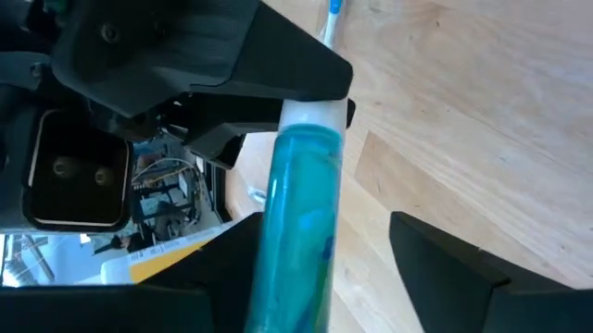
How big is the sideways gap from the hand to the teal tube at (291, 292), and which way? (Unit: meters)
0.012 meters left to line up with the teal tube at (291, 292).
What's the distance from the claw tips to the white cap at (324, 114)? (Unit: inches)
1.6 inches from the fingertips.
